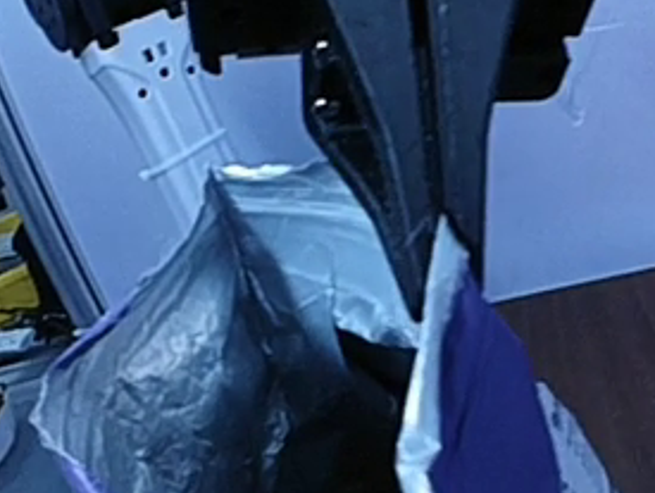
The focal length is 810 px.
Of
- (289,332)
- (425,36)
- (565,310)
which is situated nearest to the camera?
(425,36)

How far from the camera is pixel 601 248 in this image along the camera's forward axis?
2.408ft

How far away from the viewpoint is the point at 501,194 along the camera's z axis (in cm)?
72.3

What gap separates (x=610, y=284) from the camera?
2.229 ft

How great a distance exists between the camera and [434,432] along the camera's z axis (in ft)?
0.364

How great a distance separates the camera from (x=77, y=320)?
81.0 cm

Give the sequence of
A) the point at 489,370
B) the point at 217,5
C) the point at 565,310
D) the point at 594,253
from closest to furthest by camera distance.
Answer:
the point at 489,370
the point at 217,5
the point at 565,310
the point at 594,253

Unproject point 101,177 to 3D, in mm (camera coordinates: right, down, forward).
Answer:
(-216, -67, 752)

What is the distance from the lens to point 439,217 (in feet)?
0.499

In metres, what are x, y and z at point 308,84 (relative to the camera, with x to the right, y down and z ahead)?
(-0.005, -0.040, 0.200)

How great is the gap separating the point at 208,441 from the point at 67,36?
1.020 feet

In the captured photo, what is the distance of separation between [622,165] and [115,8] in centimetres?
46.3

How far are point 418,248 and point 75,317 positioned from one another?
0.721 m

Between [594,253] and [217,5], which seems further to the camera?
[594,253]

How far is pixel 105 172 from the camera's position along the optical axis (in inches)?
29.54

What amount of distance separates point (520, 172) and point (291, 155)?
0.205 m

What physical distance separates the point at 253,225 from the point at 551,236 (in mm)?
536

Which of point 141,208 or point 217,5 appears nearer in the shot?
point 217,5

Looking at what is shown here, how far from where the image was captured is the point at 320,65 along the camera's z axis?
19.0 cm

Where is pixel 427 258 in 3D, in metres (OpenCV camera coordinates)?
(0.019, 0.002, 0.150)

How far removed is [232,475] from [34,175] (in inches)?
23.05

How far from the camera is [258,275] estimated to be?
0.845 feet
